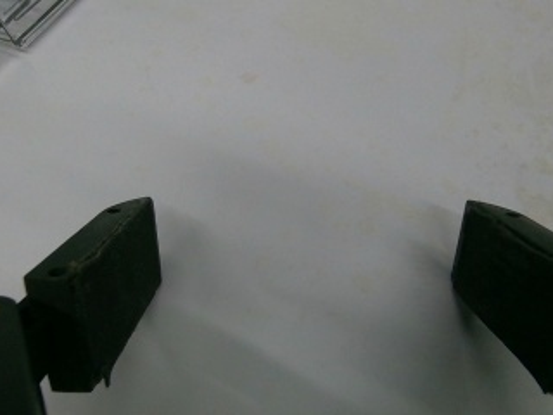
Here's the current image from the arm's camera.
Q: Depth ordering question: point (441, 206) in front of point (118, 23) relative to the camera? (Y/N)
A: Y.
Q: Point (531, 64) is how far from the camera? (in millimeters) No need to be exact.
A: 145 millimeters.
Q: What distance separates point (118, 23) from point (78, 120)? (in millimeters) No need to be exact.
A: 50 millimeters.
